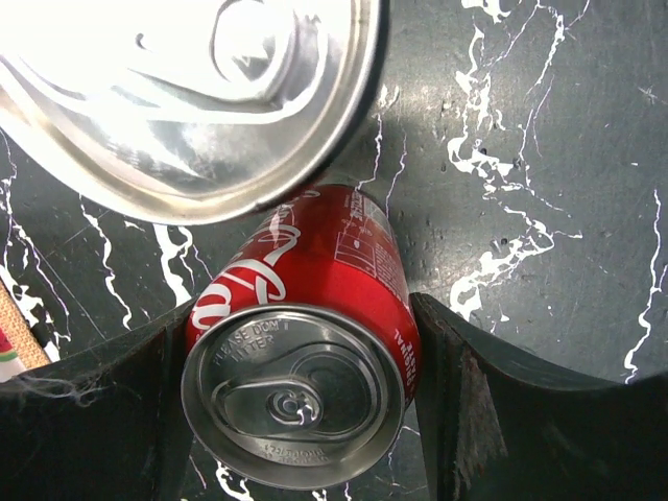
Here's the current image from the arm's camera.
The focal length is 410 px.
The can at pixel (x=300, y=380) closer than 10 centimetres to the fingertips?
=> yes
